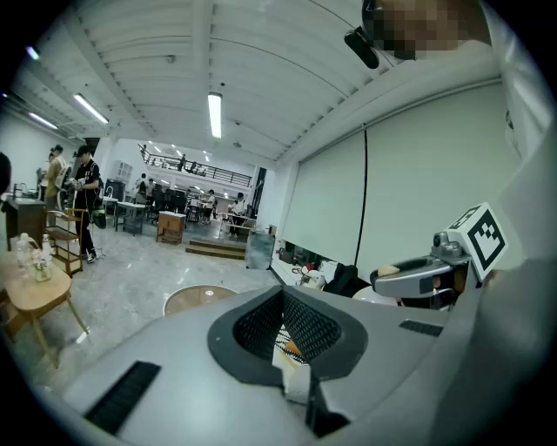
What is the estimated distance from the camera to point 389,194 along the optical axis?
104.2cm

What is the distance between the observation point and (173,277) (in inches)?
59.79

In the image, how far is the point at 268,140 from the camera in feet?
8.898

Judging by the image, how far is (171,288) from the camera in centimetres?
127.3

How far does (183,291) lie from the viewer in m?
0.797

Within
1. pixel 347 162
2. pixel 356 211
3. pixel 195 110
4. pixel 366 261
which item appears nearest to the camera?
pixel 366 261

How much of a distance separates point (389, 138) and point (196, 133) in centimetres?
382.6

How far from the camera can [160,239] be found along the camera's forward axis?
2.666 meters

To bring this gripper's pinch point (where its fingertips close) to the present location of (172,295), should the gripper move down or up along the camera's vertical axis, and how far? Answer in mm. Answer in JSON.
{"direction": "down", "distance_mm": 465}

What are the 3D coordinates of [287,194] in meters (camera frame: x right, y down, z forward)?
(0.193, -0.583, 2.824)

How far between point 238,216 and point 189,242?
1.539 m

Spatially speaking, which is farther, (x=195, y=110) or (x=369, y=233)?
(x=195, y=110)

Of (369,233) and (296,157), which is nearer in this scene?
(369,233)

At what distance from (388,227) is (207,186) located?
5.412 meters

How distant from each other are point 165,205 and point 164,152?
2641 millimetres

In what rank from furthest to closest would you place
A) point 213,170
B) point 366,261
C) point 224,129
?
point 213,170 > point 224,129 > point 366,261

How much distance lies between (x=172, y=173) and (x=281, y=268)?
5.381 m

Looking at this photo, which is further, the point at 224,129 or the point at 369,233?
the point at 224,129

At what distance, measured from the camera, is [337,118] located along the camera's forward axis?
1.437 m

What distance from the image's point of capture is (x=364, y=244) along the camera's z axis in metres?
1.237

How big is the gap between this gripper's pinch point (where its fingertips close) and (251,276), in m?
2.433

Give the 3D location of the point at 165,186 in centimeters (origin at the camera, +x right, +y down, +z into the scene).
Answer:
(-454.2, -139.0, 424.6)

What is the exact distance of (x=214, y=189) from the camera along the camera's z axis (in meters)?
4.724

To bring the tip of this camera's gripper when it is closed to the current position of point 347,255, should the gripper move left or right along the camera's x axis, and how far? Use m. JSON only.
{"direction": "right", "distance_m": 0.793}

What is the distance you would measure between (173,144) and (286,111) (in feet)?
10.462

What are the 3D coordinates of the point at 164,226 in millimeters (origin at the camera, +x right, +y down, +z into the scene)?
(-2731, 134, 2578)

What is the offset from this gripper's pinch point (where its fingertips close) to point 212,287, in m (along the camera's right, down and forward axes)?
(-0.569, 0.514, 0.873)
